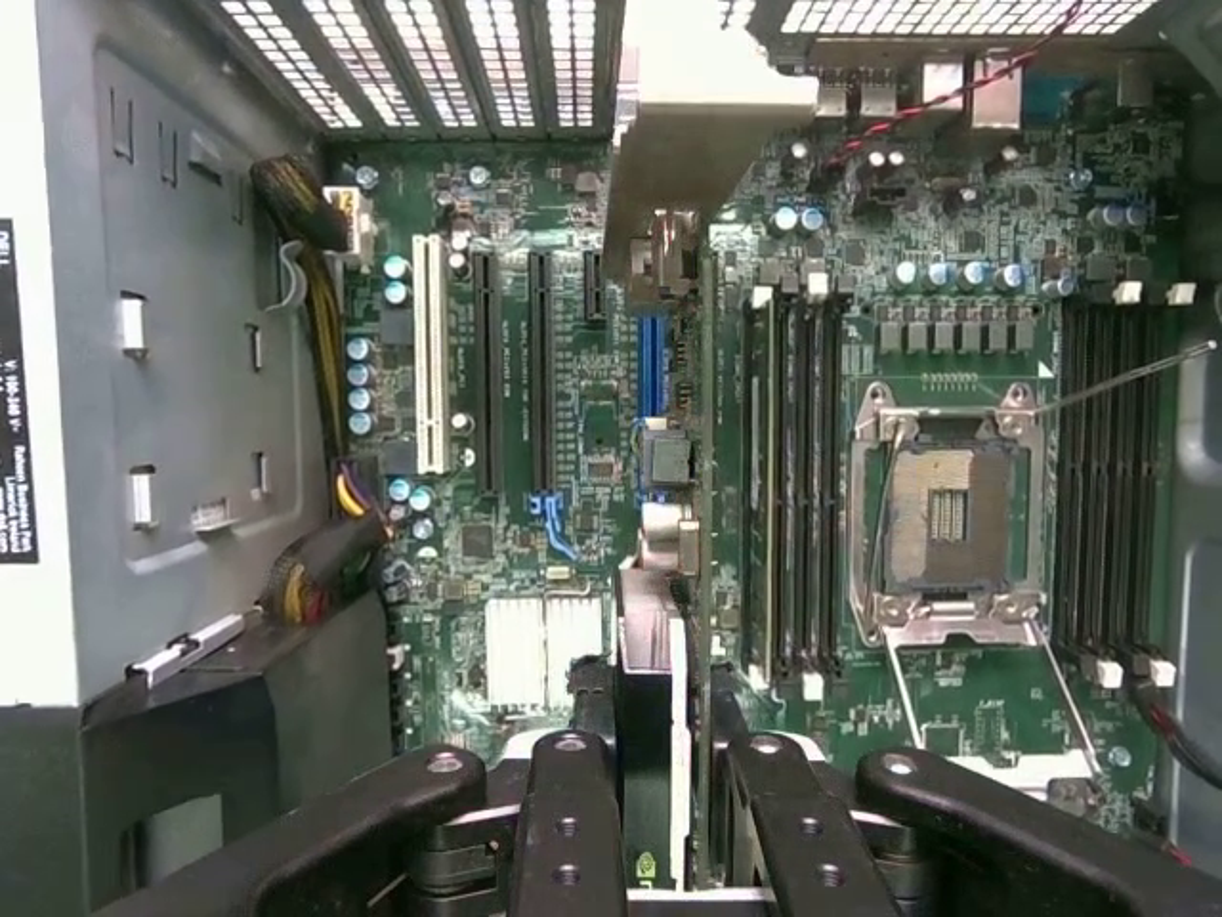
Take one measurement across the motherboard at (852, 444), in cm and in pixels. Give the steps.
Real size: about 31.6 cm
Edges: (350, 422), (1168, 459)
Size in the image = sqrt((1168 - 350)^2 + (459 - 422)^2) = 819 px
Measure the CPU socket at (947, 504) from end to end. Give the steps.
Real size: about 8.6 cm
Edges: (947, 407), (947, 635)
Size in the image = 635 - 407 = 228 px
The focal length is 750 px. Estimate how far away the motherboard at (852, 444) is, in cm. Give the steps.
Distance = focal length * real size / size in the image = 750 * 31.6 / 819 = 28.9 cm
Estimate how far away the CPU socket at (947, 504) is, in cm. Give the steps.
Distance = focal length * real size / size in the image = 750 * 8.6 / 228 = 28.3 cm
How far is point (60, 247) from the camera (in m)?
0.14
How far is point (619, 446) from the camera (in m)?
0.29
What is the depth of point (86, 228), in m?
0.15
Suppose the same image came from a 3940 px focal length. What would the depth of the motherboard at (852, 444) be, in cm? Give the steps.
Distance = focal length * real size / size in the image = 3940 * 31.6 / 819 = 152.0 cm
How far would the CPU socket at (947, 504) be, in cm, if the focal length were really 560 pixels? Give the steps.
Distance = focal length * real size / size in the image = 560 * 8.6 / 228 = 21.1 cm
